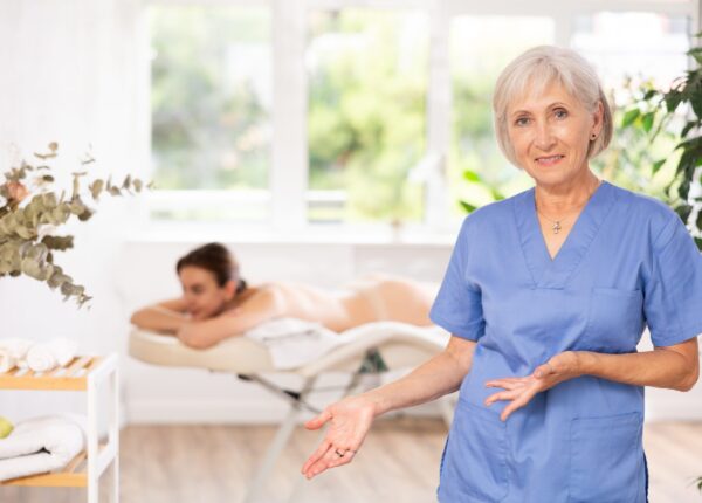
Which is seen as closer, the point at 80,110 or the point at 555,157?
the point at 555,157

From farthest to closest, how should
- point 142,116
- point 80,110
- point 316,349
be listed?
1. point 142,116
2. point 80,110
3. point 316,349

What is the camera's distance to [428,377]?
161cm

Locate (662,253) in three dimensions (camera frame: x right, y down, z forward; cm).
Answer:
(43, 0, 149)

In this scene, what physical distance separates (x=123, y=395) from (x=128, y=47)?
1.53 m

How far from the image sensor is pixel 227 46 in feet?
16.5

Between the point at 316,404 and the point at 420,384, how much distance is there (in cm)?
331

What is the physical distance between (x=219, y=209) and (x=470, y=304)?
11.8 feet

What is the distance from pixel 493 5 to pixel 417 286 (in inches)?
63.6

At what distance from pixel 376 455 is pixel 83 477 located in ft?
6.44

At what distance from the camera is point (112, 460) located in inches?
108

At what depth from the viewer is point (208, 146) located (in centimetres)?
511

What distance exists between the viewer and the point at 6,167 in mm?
3293

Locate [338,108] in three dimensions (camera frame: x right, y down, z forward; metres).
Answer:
(-0.06, -0.67, 5.05)

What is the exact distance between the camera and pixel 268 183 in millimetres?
5113

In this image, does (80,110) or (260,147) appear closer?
(80,110)

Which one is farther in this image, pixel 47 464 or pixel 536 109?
pixel 47 464

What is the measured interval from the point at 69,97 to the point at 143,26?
1.06 m

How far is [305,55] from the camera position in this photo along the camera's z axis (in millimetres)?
4996

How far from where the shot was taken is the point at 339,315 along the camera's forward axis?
399 cm

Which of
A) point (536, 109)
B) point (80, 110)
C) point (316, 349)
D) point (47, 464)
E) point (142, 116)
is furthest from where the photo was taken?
point (142, 116)

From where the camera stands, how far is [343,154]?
200 inches

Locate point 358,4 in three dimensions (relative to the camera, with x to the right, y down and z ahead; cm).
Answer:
(4, -114, 500)
